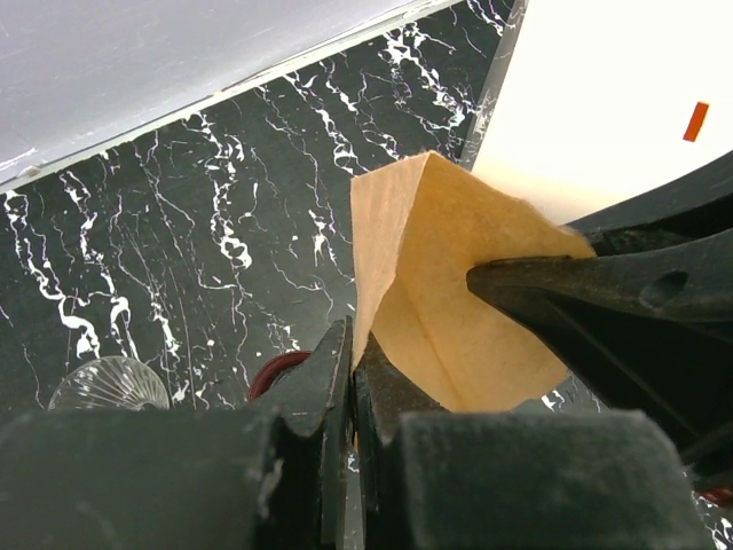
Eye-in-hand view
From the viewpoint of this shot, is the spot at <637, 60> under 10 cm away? Nope.
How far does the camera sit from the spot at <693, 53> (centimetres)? Around 25.1 cm.
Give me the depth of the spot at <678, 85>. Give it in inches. Around 9.8 in.
